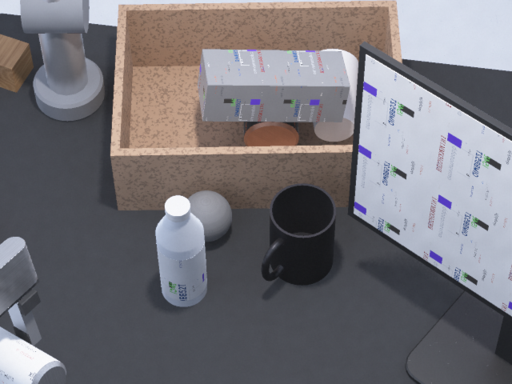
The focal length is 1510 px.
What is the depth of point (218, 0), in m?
3.28
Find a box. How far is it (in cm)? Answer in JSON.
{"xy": [272, 86], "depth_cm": 192.8}
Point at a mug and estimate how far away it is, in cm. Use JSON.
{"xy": [302, 219], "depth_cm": 196.1}
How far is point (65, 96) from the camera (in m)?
2.08
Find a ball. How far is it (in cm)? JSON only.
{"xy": [211, 214], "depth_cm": 193.3}
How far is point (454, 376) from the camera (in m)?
1.85
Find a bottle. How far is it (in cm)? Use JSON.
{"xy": [182, 254], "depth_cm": 182.7}
